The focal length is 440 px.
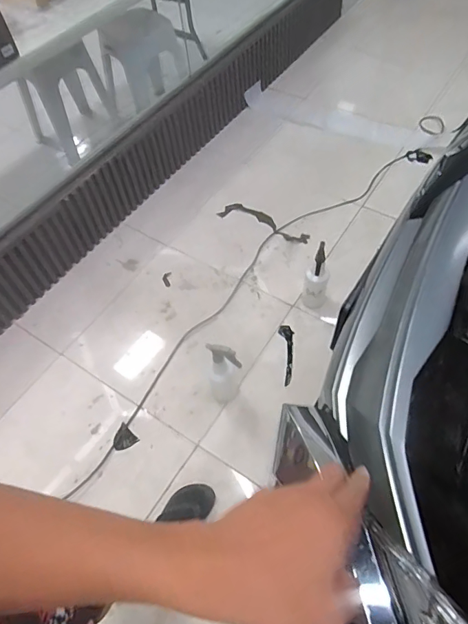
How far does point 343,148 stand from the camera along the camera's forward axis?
6.626 ft

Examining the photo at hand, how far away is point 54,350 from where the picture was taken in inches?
61.51

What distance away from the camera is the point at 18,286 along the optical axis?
1.545 meters

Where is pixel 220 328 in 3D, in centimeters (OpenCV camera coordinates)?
(-4.8, 5.7, 155.1)

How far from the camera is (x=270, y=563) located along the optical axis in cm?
27.5

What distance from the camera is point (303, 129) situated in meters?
2.107

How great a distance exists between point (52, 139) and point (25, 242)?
113.4 cm

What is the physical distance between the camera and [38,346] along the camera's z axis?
157.0 cm

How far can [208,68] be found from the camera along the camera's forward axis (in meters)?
2.044

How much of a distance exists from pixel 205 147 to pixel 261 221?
1.846 feet

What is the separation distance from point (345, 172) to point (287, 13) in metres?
0.984

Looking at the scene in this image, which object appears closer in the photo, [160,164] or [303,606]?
[303,606]

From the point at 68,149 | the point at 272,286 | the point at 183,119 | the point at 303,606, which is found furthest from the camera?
the point at 68,149

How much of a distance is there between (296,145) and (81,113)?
1.149 meters

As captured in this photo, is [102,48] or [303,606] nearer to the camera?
[303,606]

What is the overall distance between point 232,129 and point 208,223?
65.4 centimetres

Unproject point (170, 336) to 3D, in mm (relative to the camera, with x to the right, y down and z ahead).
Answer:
(-228, 87, 1566)

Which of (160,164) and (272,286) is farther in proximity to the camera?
(160,164)

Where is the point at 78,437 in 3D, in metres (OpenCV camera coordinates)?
(-0.486, 0.391, 1.363)

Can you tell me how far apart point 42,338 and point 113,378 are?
33.0 cm

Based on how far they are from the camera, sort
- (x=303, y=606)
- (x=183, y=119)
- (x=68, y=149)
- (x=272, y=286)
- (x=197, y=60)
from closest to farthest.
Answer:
(x=303, y=606)
(x=272, y=286)
(x=183, y=119)
(x=197, y=60)
(x=68, y=149)

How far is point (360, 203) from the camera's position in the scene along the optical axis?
6.056ft

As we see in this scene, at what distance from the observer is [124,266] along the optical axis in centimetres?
170.7
